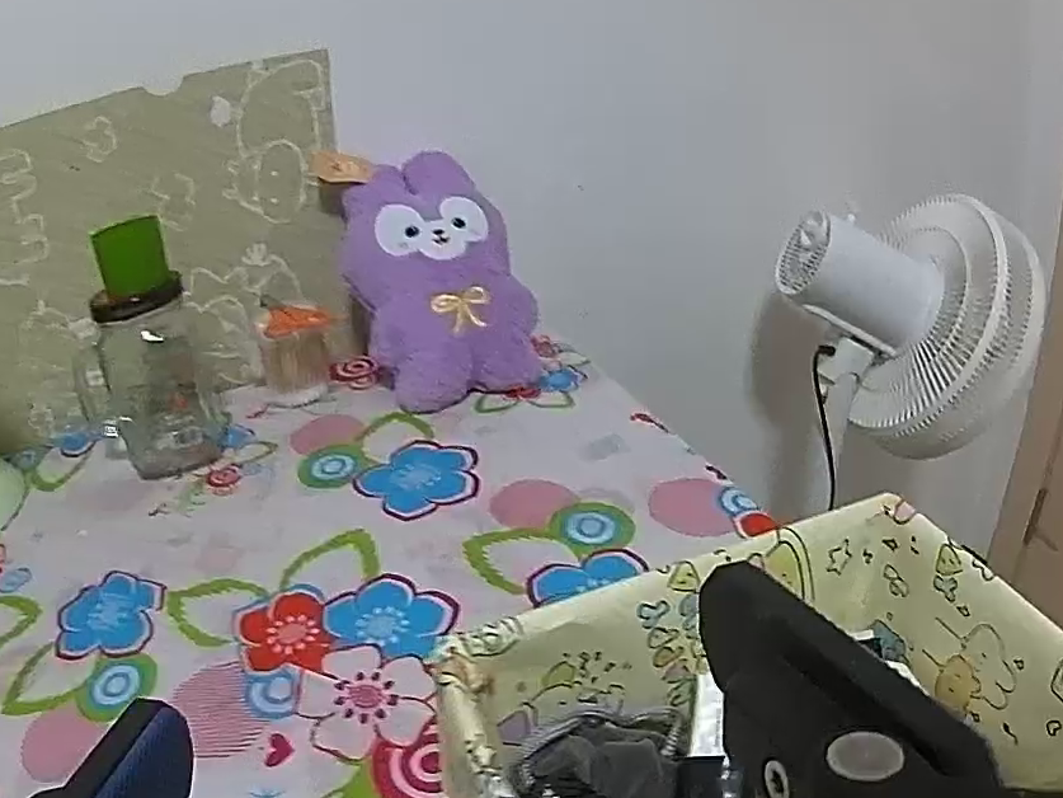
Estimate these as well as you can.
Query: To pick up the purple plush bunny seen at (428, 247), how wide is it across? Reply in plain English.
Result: The purple plush bunny seen at (428, 247): about 4.6 inches.
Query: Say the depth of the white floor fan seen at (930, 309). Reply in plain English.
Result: I'd say 26.6 inches.
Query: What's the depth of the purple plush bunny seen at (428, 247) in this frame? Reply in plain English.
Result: Close to 22.7 inches.
